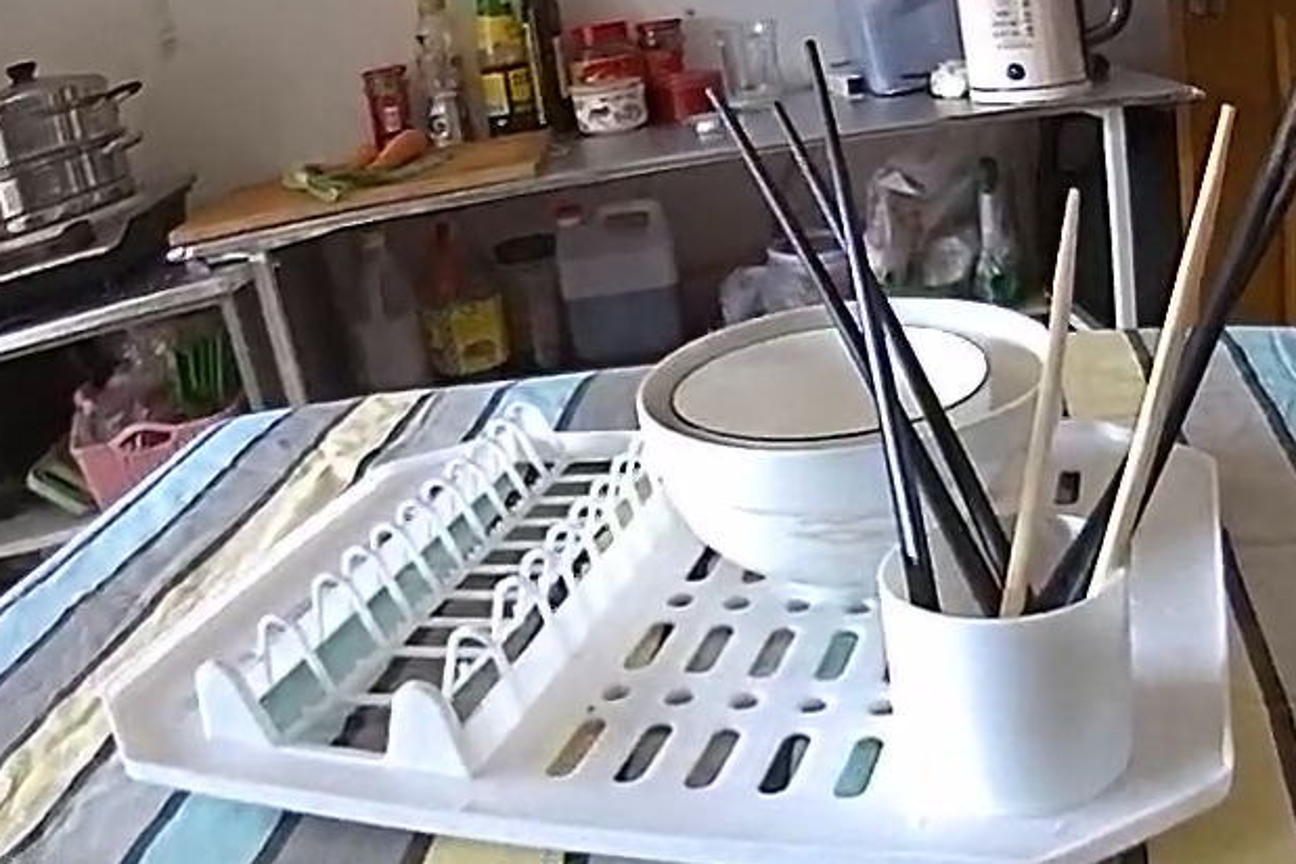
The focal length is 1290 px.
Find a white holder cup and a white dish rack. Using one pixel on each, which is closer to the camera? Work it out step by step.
White holder cup: pixel (1016, 716), depth ≈ 31.7 cm
White dish rack: pixel (493, 641), depth ≈ 44.4 cm
Compare the depths: 31.7 < 44.4
Closer to the camera: white holder cup
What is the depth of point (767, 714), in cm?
40.3
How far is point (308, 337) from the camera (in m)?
1.523
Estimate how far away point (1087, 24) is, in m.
1.321
